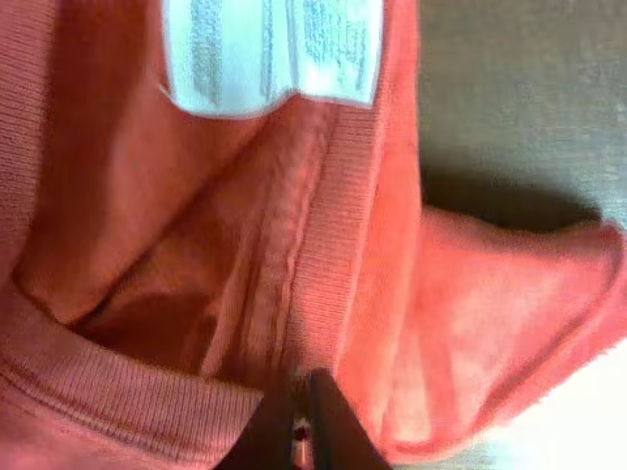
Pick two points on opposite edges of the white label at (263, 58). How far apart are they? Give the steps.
Physical size ~ 5.9 cm
Edge pixels: (167, 58), (379, 58)
Size in pixels = 379 - 167 = 212 px
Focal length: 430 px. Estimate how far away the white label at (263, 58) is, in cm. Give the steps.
Distance = focal length * physical size / size in pixels = 430 * 5.9 / 212 = 12.0 cm
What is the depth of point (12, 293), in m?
0.13
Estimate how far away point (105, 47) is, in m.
0.12
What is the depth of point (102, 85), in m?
0.12
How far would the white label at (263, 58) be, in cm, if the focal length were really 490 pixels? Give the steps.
Distance = focal length * physical size / size in pixels = 490 * 5.9 / 212 = 13.6 cm
